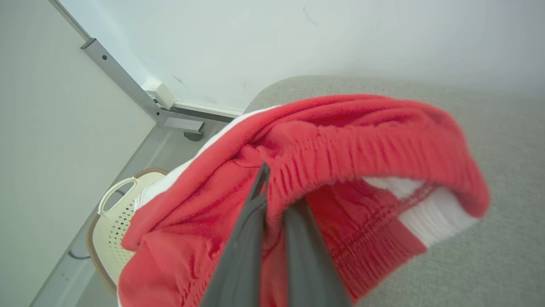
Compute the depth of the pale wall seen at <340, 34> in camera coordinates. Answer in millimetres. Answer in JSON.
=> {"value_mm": 343}
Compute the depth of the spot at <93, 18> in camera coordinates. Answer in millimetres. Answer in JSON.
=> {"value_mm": 518}
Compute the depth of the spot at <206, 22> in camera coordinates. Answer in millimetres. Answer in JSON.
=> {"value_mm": 419}
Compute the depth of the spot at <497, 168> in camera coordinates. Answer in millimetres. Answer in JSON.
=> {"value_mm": 160}
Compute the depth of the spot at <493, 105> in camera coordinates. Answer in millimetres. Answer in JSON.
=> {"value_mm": 203}
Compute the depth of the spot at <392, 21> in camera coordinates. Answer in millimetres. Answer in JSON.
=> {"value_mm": 300}
